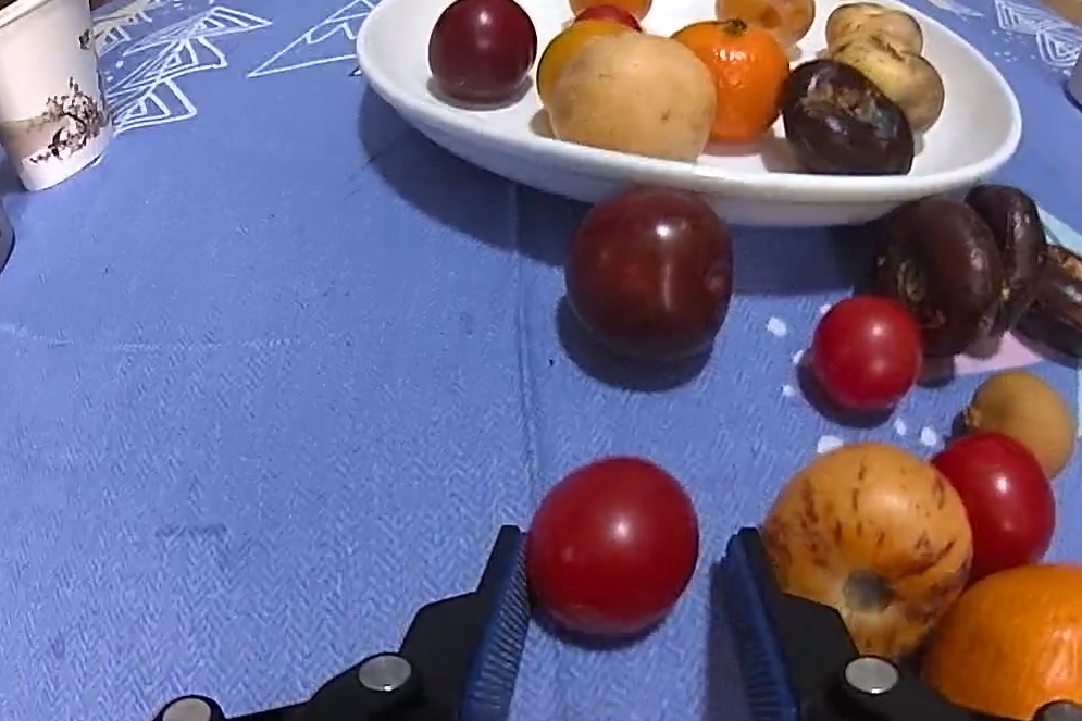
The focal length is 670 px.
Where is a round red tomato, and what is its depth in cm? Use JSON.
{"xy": [612, 545], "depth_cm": 10.3}
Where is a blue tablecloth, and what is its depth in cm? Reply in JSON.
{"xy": [203, 345], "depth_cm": 15.4}
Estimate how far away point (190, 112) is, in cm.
23.7
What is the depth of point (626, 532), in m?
0.104
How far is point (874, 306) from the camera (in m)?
0.147
